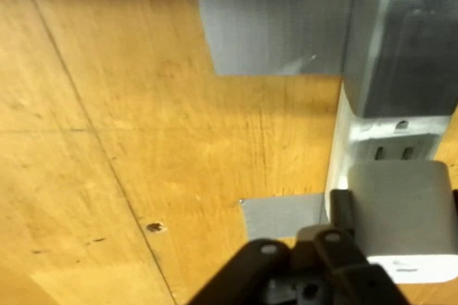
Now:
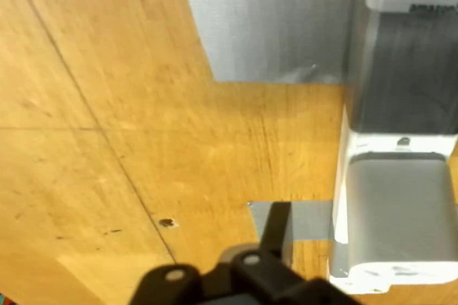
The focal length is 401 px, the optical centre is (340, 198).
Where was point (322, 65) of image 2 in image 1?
[322, 55]
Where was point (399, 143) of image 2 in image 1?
[398, 127]
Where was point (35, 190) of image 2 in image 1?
[15, 200]
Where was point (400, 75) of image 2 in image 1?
[404, 59]
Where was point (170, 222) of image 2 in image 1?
[157, 227]
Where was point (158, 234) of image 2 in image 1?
[144, 240]
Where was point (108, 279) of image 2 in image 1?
[86, 294]
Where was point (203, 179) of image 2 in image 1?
[196, 178]
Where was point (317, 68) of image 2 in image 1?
[317, 58]
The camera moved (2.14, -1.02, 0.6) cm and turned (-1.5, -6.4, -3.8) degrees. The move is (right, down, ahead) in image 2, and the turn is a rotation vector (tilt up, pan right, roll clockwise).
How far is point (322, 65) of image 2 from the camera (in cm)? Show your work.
In image 1: (322, 55)
Lens distortion: small
With the camera's turn undone = (322, 55) rotated by (1.5, 6.4, 3.8) degrees = (377, 43)
Shift in x = 377 - 322 = 55 px
Pixels from centre = 377 - 340 = 37 px
Depth = (focal length * move right - pixels from centre * move ahead) / shift = (401 * 2.14 - 37 * 0.6) / 55 = (858.14 - 22.2) / 55 = 835.94 / 55 = 15.2 cm
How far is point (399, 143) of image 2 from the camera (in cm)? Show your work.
In image 1: (398, 127)
Lens distortion: small
With the camera's turn undone = (398, 127) rotated by (1.5, 6.4, 3.8) degrees = (450, 120)
Shift in x = 450 - 399 = 51 px
Pixels from centre = 450 - 340 = 110 px
Depth = (focal length * move right - pixels from centre * move ahead) / shift = (401 * 2.14 - 110 * 0.6) / 51 = (858.14 - 66) / 51 = 792.14 / 51 = 15.5 cm
